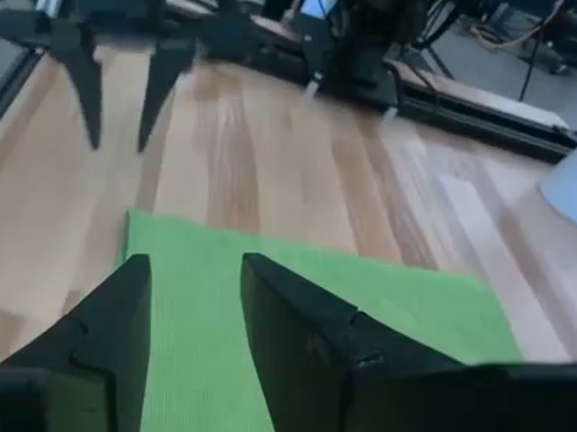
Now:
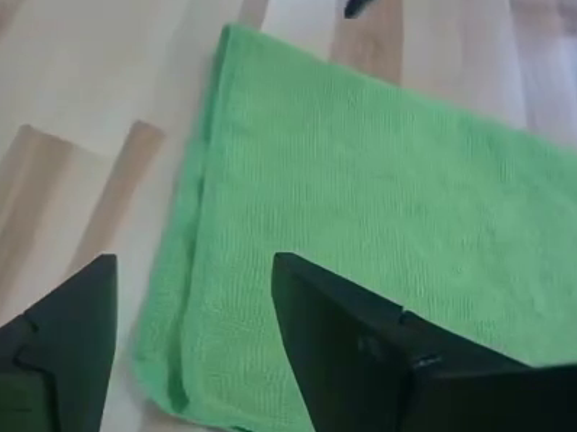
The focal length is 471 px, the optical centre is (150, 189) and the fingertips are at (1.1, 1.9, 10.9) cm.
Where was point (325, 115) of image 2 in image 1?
[205, 261]
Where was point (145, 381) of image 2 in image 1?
out of view
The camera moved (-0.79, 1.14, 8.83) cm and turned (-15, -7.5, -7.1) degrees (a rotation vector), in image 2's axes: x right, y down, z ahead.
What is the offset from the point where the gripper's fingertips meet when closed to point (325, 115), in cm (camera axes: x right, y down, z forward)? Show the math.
Same point in image 1: (205, 261)
Lens distortion: small
Without the rotation = (205, 261) rotated by (15, 7.5, 7.1) degrees = (267, 148)
Parallax in x = 267 - 325 = -58 px
Pixels from centre = 267 - 150 = 117 px
Depth = (focal length × move right - pixels from centre × move ahead) / parallax = (471 × (-0.79) - 117 × 8.83) / (-58) = (-372.09 - 1033.11) / (-58) = -1405.2 / (-58) = 24.2 cm
Right of the camera = (x - centre x) × depth / focal length = (325 - 150) × 24.2 / 471 = 9.0 cm
Down from the camera = (y - centre y) × depth / focal length = (115 - 189) × 24.2 / 471 = -3.8 cm
From the fingertips = (right, down, depth) - fingertips = (9.0, -3.8, 24.2) - (1.1, 1.9, 10.9) = (7.9, -5.7, 13.3) cm
Between the fingers? no
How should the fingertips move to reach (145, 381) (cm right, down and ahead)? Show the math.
Same point in image 1: out of view, so can't triangulate
Estimated depth ≈ 16.0 cm
Right of the camera = (x - centre x) × depth / focal length = (145 - 150) × 16.0 / 471 = -0.2 cm
Down from the camera = (y - centre y) × depth / focal length = (381 - 189) × 16.0 / 471 = 6.5 cm
From the fingertips = (right, down, depth) - fingertips = (-0.2, 6.5, 16.0) - (1.1, 1.9, 10.9) = (-1.3, 4.6, 5.1) cm
Between the fingers? no
